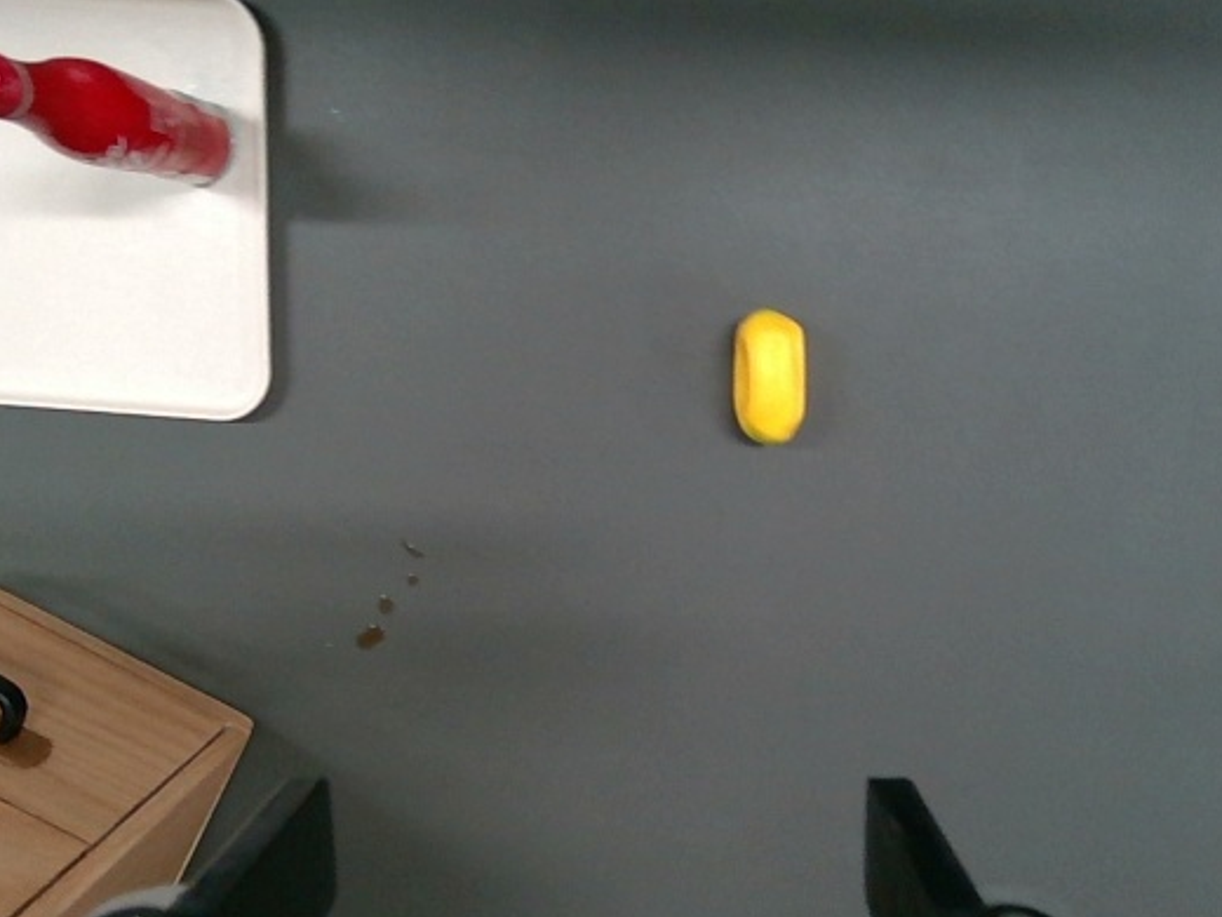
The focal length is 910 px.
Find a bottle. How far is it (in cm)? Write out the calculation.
Pixel: (90, 114)
Edges: (68, 156), (102, 64)
Span in pixels = √((102 - 68)² + (156 - 64)²) = 98 px
Actual span ≈ 5.1 cm
Distance from the camera = focal length × actual span / span in pixels = 910 × 5.1 / 98 = 47.4 cm
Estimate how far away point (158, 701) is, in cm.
61.7
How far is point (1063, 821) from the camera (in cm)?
65.4
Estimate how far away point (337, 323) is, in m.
0.59
